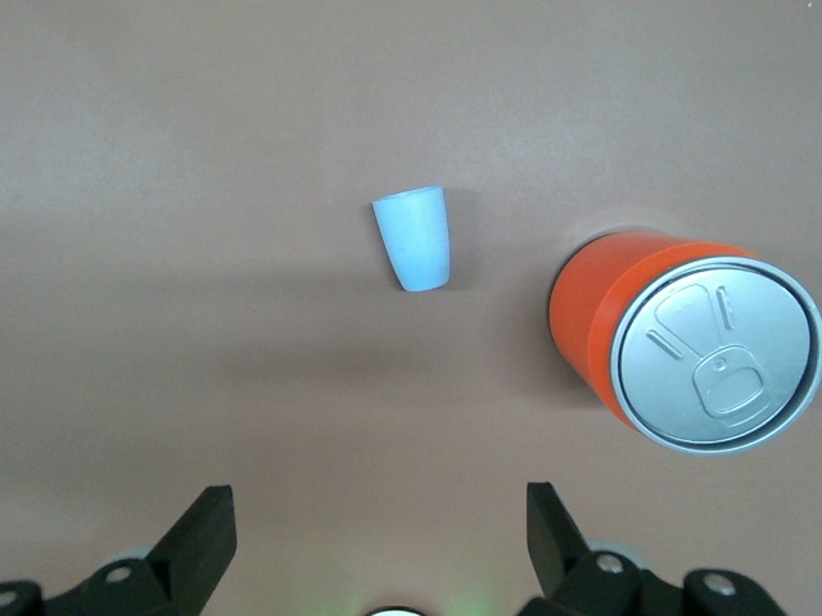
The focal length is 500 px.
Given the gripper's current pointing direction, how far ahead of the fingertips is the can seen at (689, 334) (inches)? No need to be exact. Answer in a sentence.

Ignoring sideways offset, the can seen at (689, 334) is ahead of the fingertips along the approach axis by 9 in.

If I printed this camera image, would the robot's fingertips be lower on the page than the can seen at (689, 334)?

Yes.

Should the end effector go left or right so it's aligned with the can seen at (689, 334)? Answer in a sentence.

The lateral correction needed for the can seen at (689, 334) is to the right.

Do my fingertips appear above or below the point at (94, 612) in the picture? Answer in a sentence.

In the picture, the fingertips are above the point at (94, 612).

